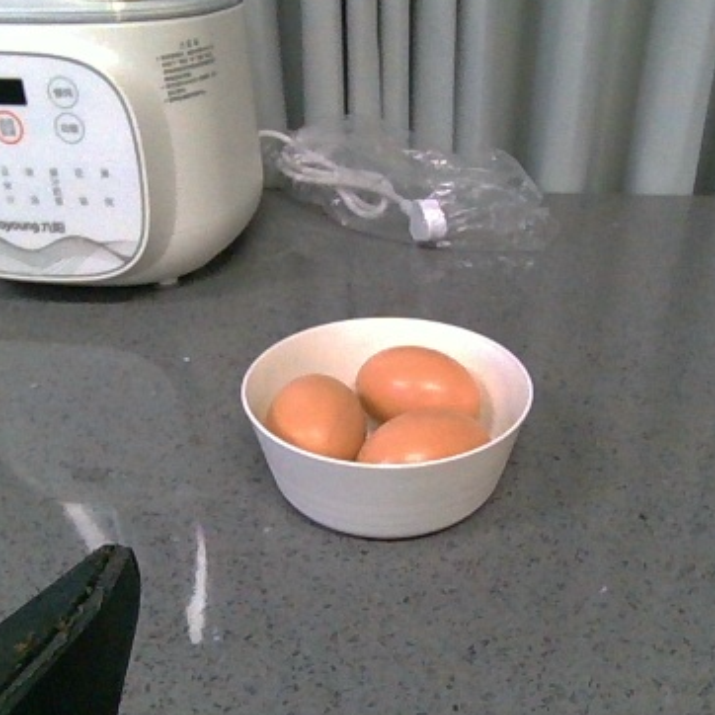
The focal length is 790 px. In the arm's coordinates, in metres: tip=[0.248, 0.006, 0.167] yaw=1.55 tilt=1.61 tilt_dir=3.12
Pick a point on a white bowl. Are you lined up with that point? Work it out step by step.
White bowl: pixel (352, 498)
Where the gripper would land if it went straight down: below the image
Offset right in the image: about -0.022 m
Offset up in the image: about 0.164 m
Image right, in the arm's axes = (cos(yaw), sin(yaw)) = (cos(1.55), sin(1.55)) = (0.021, 1.000)
Image up, in the arm's axes = (-sin(yaw), cos(yaw)) = (-1.000, 0.021)
Move = offset right * image right + offset up * image up = -0.022 * (0.021, 1.000) + 0.164 * (-1.000, 0.021) = (-0.164, -0.019) m
Target = tip + move = (0.248, 0.006) + (-0.164, -0.019) = (0.084, -0.013) m
Length of the move = sqrt((-0.164)^2 + (-0.019)^2) = 0.165 m
Lined up (within 0.02 m)? 0.165 >= 0.02, so no
